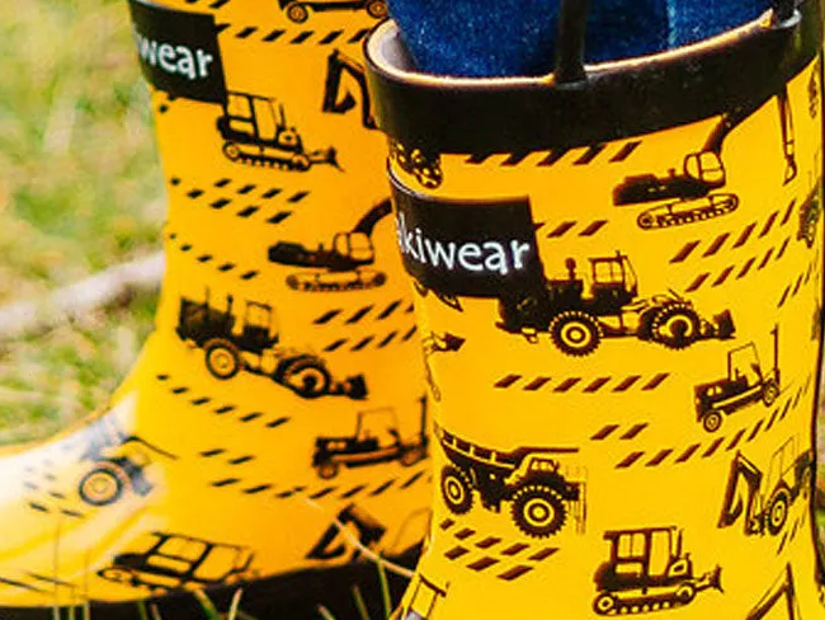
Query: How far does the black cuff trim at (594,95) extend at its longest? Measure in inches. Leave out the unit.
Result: 3.8
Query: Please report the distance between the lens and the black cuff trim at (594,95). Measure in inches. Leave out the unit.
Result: 25.8
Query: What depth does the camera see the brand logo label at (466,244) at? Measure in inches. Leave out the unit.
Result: 26.8
